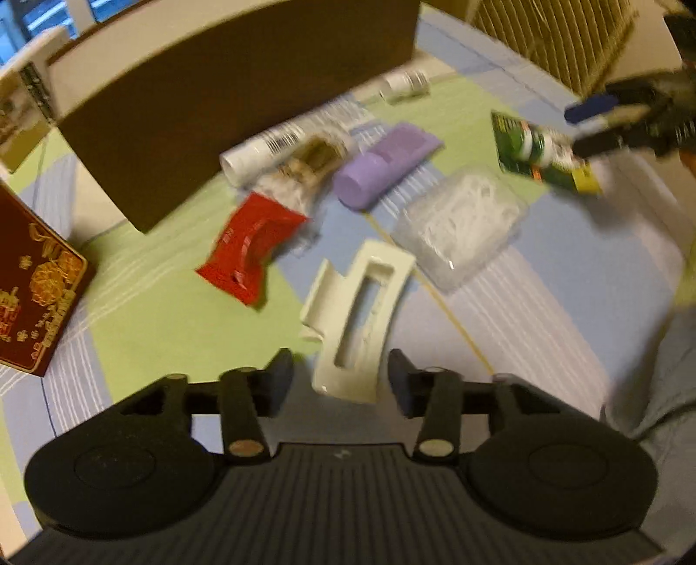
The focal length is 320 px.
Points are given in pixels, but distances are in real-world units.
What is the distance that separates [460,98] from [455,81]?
0.037 m

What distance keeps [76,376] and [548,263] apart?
37.8cm

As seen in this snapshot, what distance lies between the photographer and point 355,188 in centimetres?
21.4

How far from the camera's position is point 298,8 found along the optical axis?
17.4cm

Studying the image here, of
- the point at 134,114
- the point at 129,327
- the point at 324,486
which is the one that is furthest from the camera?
the point at 129,327

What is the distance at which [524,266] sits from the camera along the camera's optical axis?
0.220 metres

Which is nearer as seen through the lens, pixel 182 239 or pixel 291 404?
pixel 291 404

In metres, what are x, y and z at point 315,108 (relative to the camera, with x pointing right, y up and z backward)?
(-0.027, 0.164, -0.281)

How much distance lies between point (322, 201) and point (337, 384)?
0.433ft

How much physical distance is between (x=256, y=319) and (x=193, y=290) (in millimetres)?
52

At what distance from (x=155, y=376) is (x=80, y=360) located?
7.6 centimetres

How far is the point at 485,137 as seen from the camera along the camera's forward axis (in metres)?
0.275

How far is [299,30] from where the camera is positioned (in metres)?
0.193

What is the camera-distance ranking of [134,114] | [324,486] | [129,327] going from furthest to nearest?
1. [129,327]
2. [134,114]
3. [324,486]

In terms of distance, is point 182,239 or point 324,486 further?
point 182,239

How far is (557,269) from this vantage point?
219 mm

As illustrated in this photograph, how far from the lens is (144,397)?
7.7 centimetres

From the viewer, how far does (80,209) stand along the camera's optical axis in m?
0.235

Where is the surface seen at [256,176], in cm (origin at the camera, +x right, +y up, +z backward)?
(-6.7, 8.0, -23.6)

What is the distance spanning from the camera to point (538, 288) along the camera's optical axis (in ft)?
0.697

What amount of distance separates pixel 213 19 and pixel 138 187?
1.062ft

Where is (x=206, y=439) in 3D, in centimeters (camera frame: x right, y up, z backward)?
(-8.4, -9.7, -16.9)

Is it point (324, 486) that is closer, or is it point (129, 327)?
point (324, 486)
